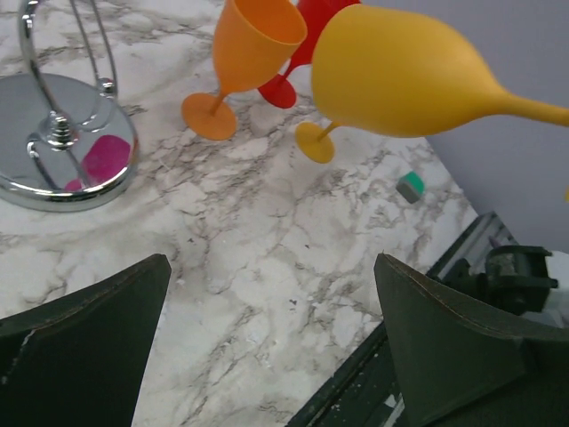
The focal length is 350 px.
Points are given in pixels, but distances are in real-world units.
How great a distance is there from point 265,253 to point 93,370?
0.33m

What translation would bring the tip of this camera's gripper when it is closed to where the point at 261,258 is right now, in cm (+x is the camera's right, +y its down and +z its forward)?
(-2.3, 2.9, 26.3)

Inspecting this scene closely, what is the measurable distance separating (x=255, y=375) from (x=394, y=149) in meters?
0.49

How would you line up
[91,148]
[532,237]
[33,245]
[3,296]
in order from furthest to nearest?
[532,237] > [91,148] > [33,245] > [3,296]

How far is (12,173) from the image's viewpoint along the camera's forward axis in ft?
0.96

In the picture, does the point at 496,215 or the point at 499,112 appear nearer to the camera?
the point at 499,112

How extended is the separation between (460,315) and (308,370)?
0.34 metres

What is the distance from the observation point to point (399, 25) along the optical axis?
205 millimetres

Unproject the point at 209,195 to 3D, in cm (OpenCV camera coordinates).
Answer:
(-9.2, -2.7, 40.9)

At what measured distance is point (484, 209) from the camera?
0.77 m

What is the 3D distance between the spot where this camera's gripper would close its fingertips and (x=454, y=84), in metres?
0.14

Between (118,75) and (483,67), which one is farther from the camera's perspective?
(118,75)

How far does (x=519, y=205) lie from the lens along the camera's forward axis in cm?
72.4

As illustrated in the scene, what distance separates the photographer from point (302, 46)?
1.531 ft

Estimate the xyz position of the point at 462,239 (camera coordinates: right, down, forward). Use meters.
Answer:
(0.336, 0.042, 0.664)

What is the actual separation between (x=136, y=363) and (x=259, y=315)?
27.0 centimetres

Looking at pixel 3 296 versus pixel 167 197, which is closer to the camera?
pixel 3 296

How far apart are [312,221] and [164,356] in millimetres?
250

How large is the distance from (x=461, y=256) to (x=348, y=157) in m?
0.28

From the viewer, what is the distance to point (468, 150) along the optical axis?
748 mm

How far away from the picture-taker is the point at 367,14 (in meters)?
0.22

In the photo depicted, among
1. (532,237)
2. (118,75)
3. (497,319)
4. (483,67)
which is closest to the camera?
(497,319)

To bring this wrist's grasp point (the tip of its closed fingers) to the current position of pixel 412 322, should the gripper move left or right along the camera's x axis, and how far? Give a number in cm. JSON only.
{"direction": "right", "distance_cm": 4.5}

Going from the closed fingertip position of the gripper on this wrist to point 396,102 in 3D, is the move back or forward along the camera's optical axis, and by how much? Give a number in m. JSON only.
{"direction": "forward", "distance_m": 0.059}

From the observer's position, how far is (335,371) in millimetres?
402

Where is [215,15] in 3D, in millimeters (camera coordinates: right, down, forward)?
(-115, -324, 553)

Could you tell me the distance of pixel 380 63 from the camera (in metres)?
0.21
